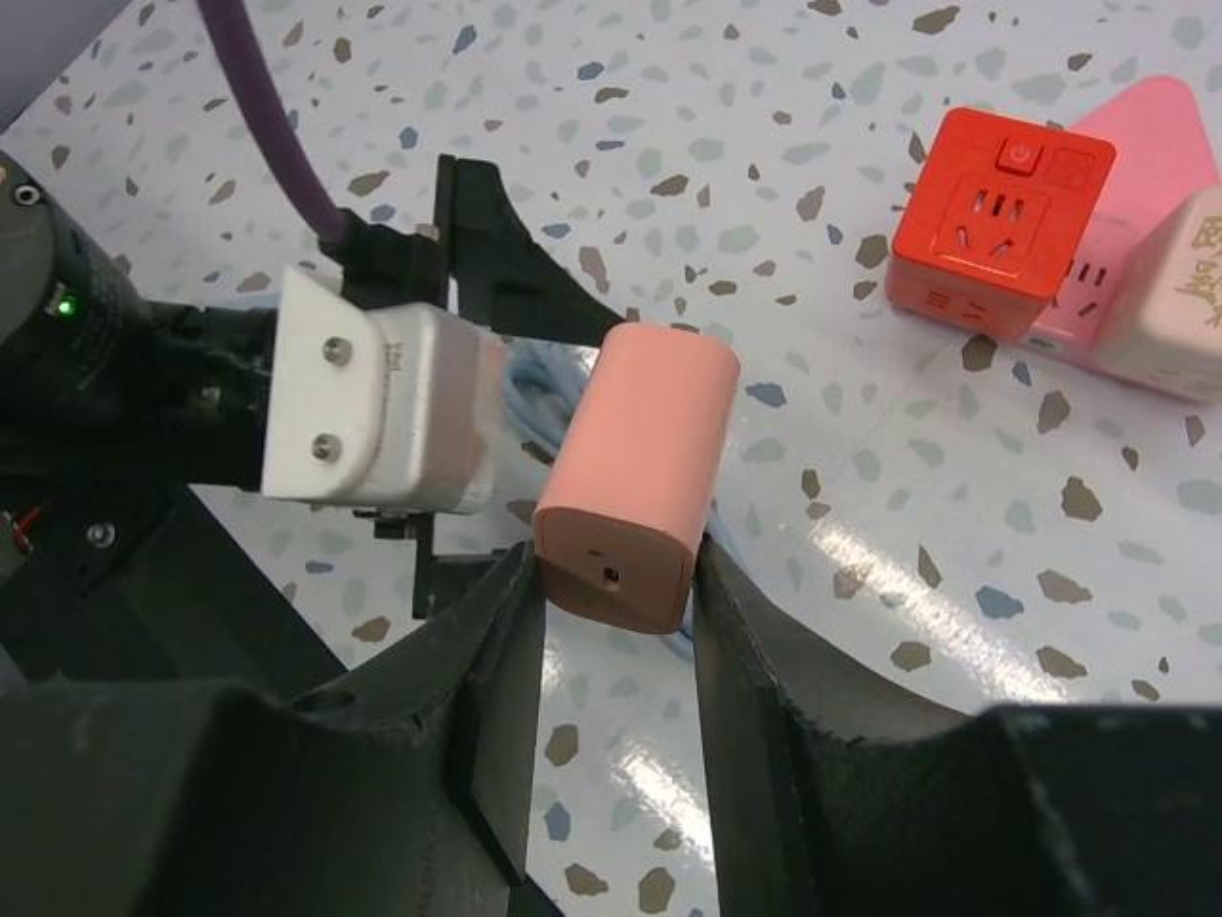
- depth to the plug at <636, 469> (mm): 120
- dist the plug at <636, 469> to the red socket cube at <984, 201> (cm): 21.4
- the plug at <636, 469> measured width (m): 0.026
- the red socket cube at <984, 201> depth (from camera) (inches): 10.4
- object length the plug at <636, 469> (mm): 56
